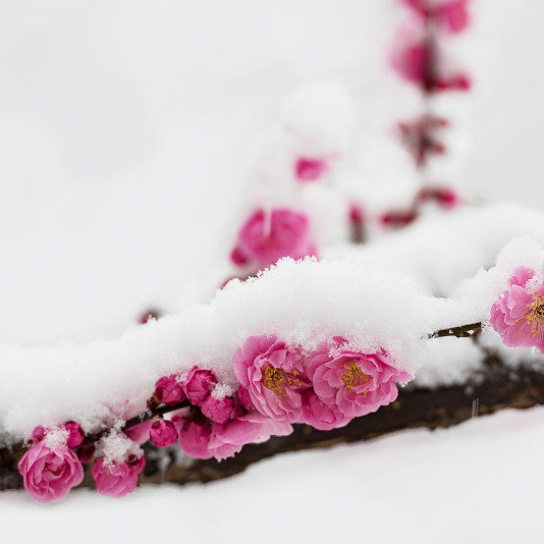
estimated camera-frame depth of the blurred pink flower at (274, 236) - 227 mm
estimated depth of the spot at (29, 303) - 321 mm
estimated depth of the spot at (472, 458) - 239 mm
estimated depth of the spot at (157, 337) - 136 mm
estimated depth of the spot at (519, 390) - 168 mm
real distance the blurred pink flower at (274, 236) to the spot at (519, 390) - 106 mm
